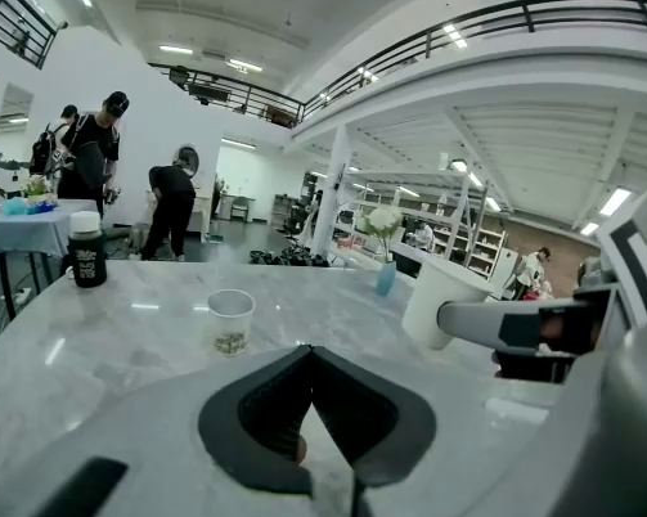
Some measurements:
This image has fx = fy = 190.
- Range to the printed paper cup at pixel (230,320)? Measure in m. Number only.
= 0.240
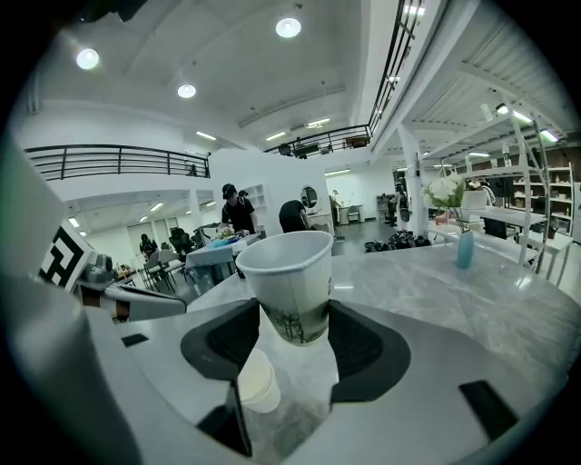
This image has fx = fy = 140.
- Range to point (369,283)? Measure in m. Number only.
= 0.370
